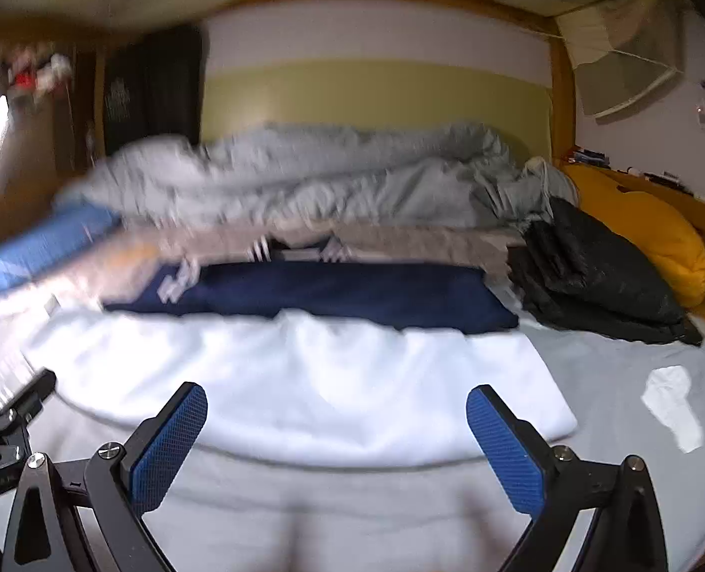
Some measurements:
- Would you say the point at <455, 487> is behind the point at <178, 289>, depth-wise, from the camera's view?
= nope
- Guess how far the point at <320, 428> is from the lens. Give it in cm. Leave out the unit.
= 21.3
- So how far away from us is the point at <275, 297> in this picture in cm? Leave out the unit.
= 41.5
